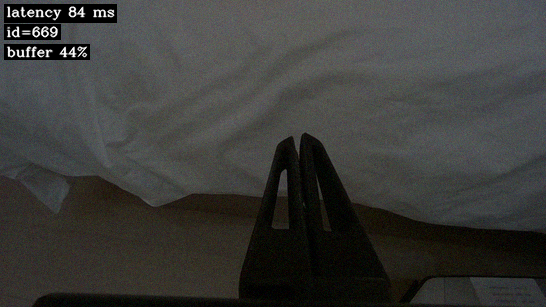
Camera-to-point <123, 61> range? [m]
0.43 m
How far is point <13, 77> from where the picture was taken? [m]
0.46 m
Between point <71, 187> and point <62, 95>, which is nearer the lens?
point <62, 95>
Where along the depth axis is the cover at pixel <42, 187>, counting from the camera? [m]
0.72 m
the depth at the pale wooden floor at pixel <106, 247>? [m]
0.82 m
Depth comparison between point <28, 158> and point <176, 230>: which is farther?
point <176, 230>
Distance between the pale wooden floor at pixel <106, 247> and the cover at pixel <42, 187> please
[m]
0.24 m
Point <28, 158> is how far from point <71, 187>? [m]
0.19 m
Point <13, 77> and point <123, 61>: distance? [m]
0.20 m
